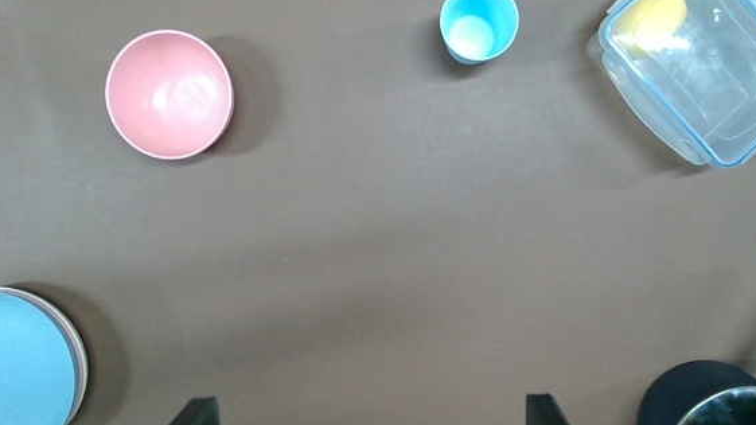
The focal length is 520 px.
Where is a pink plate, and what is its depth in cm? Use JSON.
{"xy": [168, 90], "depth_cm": 58.7}
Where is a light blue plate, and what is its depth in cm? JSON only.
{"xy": [24, 358], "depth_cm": 61.3}
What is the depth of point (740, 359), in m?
0.617
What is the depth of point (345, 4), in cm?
58.9
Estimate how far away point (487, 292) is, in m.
0.614
